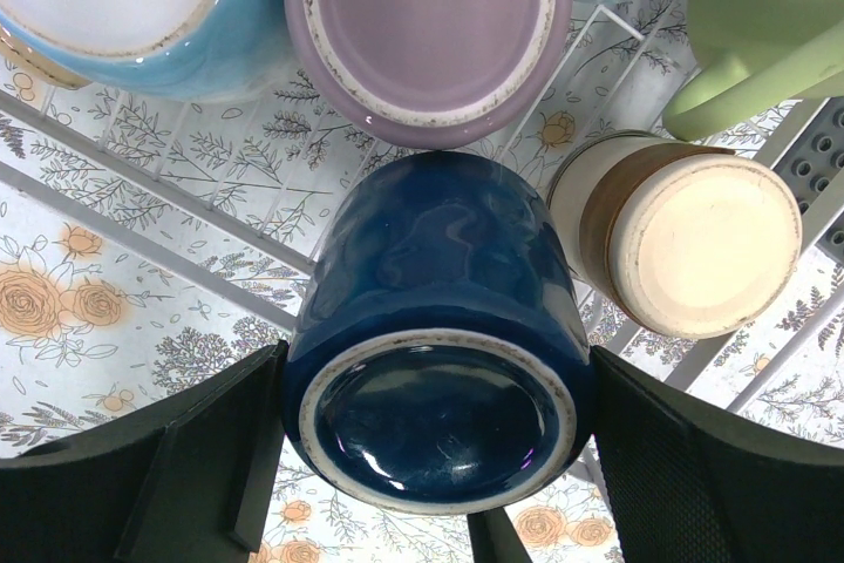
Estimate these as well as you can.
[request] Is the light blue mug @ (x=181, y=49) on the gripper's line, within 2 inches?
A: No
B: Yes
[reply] A
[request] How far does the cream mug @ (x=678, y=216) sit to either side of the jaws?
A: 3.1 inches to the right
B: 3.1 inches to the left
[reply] A
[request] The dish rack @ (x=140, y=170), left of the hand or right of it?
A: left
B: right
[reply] A
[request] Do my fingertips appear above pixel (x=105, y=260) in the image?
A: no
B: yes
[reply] A
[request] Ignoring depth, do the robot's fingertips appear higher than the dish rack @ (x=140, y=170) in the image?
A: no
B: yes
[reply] A
